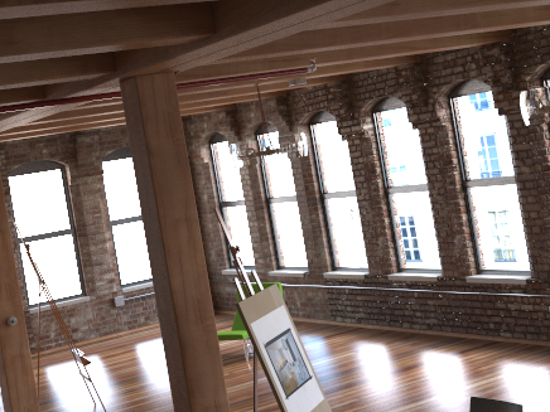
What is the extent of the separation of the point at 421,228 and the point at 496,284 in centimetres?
148

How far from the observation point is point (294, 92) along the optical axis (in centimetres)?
1474

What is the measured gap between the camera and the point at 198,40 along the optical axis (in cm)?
635

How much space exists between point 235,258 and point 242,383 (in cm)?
532

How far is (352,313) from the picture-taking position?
47.7 ft

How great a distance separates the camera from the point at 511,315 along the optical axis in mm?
11906

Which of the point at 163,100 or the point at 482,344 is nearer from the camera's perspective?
the point at 163,100

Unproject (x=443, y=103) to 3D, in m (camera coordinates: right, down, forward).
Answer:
(1.87, -1.13, 12.36)

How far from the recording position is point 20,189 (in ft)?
54.8

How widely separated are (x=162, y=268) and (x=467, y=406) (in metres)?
3.39

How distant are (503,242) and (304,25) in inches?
258

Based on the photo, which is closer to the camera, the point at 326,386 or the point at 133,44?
the point at 133,44

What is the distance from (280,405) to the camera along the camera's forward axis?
6.72 m

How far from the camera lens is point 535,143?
1118 centimetres

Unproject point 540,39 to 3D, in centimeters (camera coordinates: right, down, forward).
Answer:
(257, -161, 1077)

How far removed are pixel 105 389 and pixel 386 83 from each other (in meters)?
4.83

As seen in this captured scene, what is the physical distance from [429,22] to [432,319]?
204 inches

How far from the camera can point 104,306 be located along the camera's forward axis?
1709cm

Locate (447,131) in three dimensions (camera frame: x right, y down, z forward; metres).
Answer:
(1.91, -0.83, 12.40)

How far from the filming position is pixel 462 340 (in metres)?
12.5

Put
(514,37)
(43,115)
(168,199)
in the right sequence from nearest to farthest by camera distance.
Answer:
(168,199)
(43,115)
(514,37)

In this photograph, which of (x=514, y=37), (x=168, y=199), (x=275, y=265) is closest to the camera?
(x=168, y=199)

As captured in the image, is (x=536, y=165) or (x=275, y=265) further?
(x=275, y=265)
